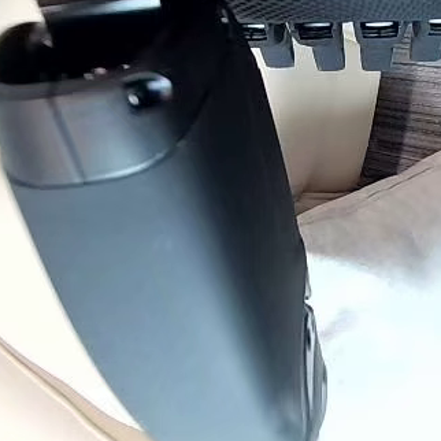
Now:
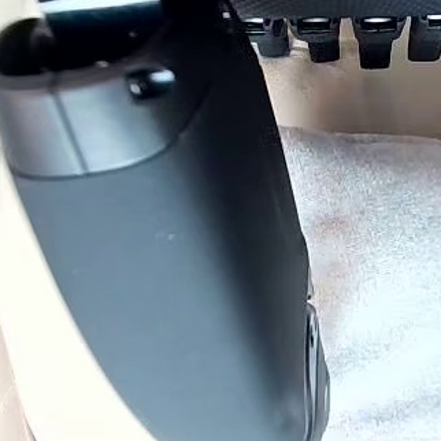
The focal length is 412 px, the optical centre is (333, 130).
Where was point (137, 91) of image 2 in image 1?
on the gripper
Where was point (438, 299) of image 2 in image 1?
hidden
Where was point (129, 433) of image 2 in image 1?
hidden
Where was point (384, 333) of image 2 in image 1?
hidden
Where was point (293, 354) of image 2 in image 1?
on the gripper
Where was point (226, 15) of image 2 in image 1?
on the gripper
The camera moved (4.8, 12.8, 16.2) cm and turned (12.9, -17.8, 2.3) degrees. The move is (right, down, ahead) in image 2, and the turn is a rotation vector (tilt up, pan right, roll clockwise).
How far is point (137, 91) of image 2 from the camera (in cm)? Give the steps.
Match in image 1: it moves with the camera, so can't triangulate
Depth by eye ≈ 4.4 cm
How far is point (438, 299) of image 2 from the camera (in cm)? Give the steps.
Match in image 1: hidden, so can't triangulate
Depth by eye ≈ 12.0 cm
